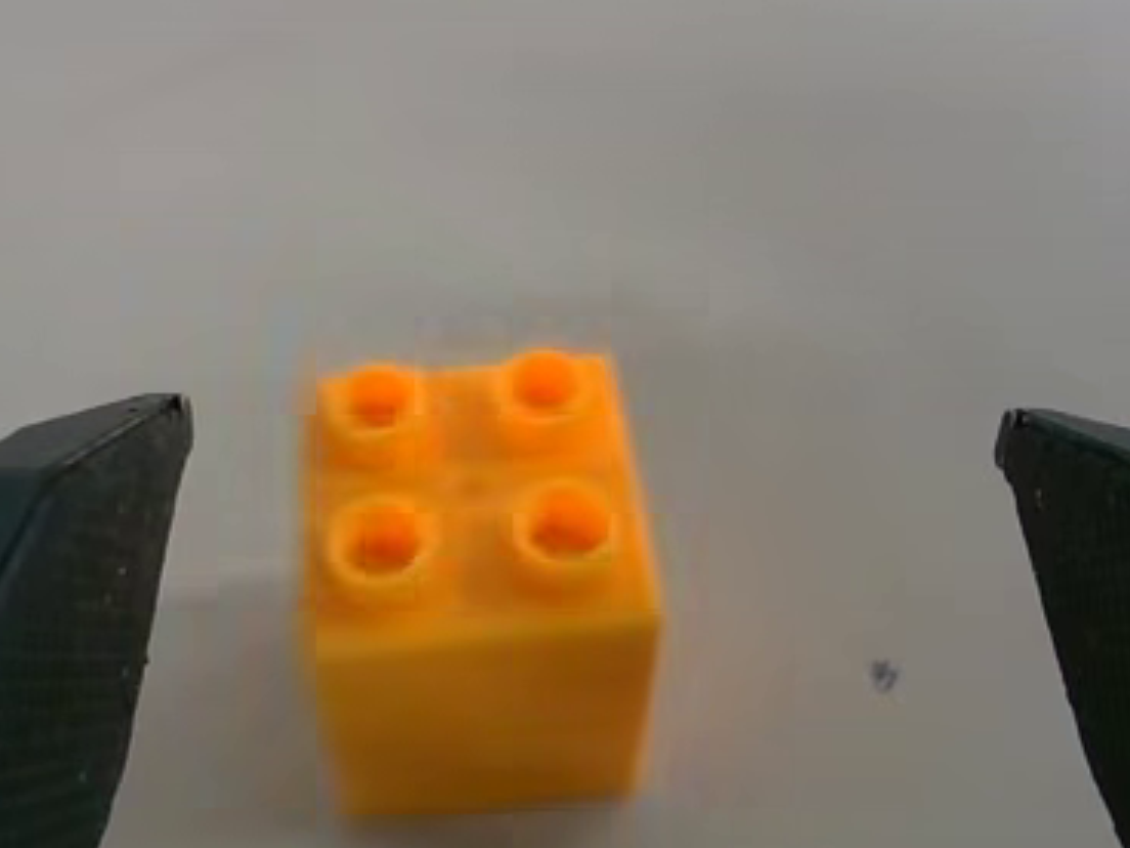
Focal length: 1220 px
1. gripper aperture needed for the cube?
around 33 mm
2. Guess how far the cube is from the lens.
around 114 mm
3. How big is the cube along its longest side?
around 49 mm
